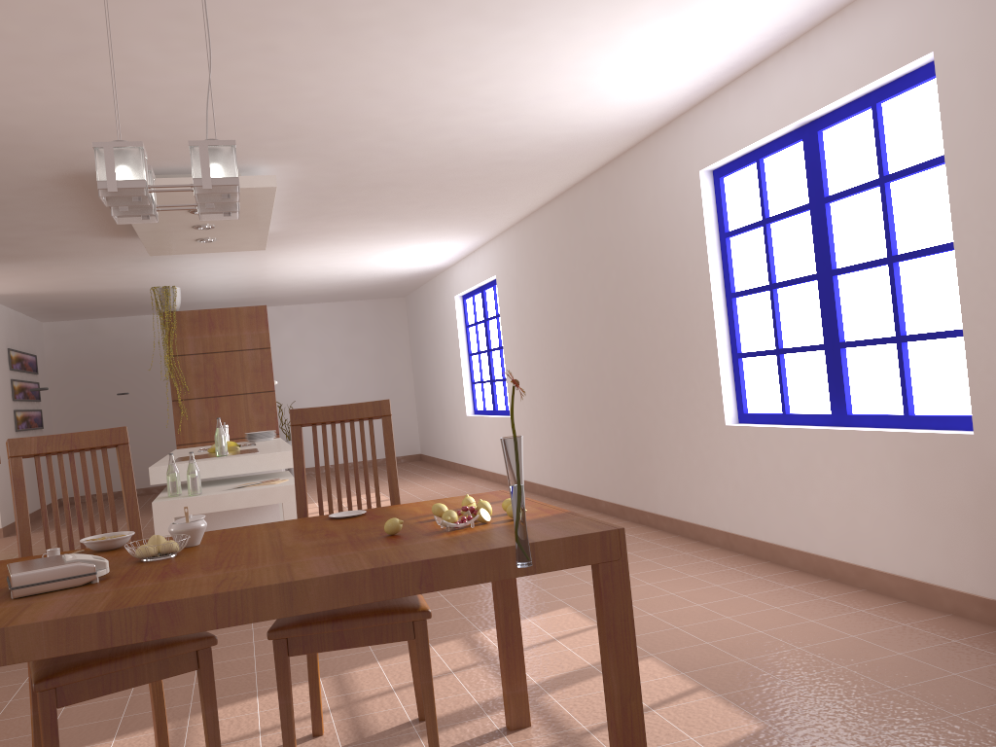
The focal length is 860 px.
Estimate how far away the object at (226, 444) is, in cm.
576.2
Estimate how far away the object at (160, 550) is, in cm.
210.9
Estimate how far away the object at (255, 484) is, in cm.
477.0
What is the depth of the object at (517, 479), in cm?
158.2
